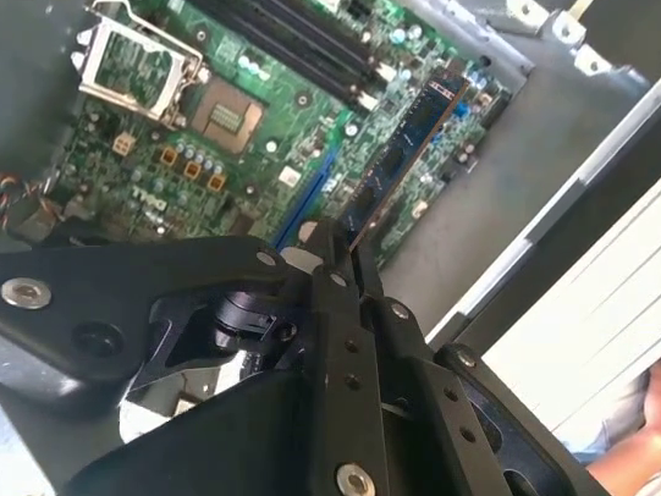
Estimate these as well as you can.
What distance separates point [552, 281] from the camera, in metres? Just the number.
0.212
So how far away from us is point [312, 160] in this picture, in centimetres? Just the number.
34.9
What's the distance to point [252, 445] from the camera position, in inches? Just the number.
2.7
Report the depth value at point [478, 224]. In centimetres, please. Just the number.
29.7
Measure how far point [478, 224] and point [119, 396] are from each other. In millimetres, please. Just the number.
262
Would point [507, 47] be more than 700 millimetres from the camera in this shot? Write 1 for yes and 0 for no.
0
